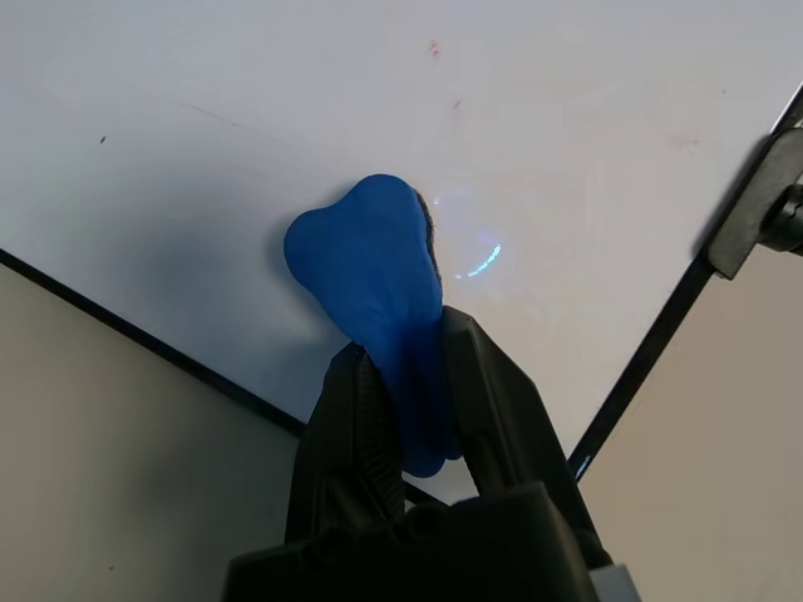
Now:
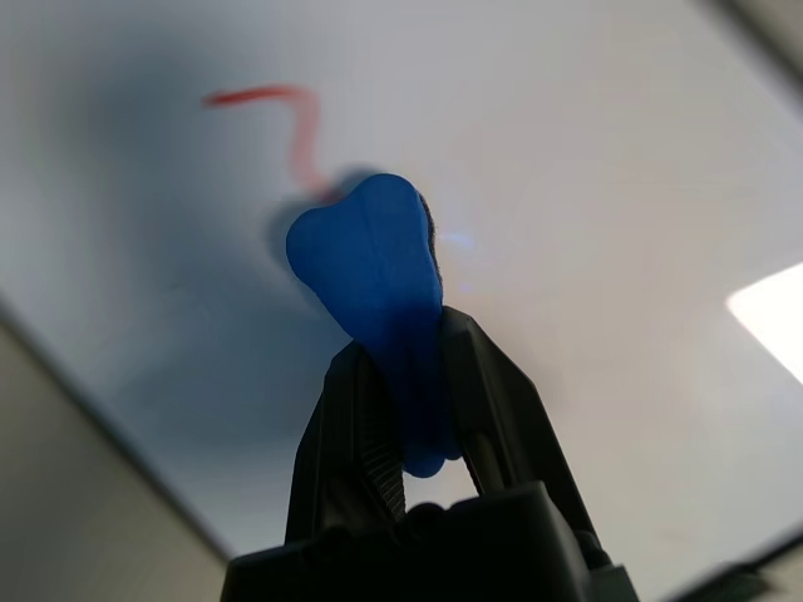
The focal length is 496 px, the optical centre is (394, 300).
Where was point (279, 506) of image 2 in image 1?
hidden
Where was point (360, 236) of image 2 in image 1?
moved
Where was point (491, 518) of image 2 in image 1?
on the gripper
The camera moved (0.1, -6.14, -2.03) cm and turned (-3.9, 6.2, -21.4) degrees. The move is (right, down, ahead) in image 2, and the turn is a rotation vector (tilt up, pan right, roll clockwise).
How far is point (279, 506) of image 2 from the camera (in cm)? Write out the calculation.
Same point in image 1: hidden, so can't triangulate
Depth ~ 17.2 cm
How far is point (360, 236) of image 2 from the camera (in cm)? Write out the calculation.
Same point in image 1: it moved, so can't triangulate
Depth ~ 11.8 cm
